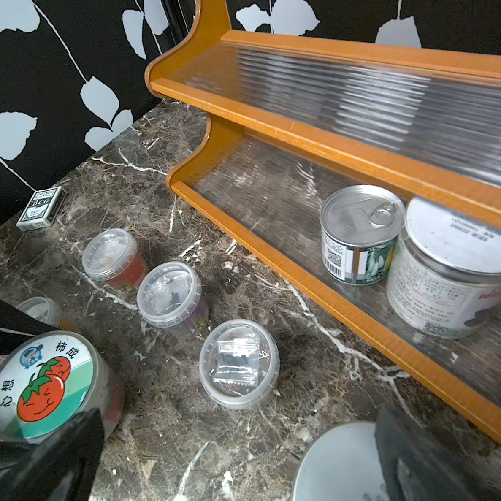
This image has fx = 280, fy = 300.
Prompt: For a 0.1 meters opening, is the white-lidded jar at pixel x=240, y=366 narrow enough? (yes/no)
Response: Yes.

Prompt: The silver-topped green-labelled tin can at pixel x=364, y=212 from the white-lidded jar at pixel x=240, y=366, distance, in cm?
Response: Roughly 17.7 centimeters in a straight line.

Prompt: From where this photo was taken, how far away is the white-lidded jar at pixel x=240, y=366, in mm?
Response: 242 millimeters.

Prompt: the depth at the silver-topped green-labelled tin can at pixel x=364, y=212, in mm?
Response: Estimated at 272 millimeters.

